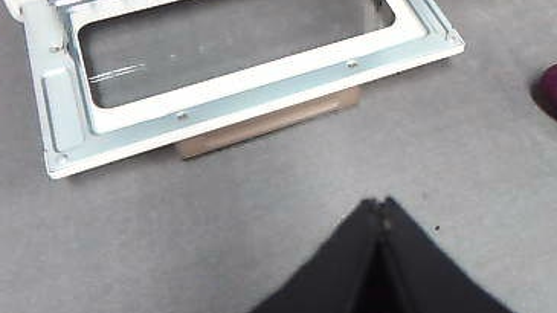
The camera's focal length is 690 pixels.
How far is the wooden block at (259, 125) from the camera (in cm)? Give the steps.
Actual span ≈ 13.8 cm
Opposite edges: (179, 151), (359, 93)
Apparent span = √((359 - 179)² + (151 - 93)²) = 189 px
Depth = focal length · actual span / apparent span = 690 · 13.8 / 189 = 50.4 cm
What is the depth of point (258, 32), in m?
0.56
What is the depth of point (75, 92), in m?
0.46
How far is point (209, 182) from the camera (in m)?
0.48
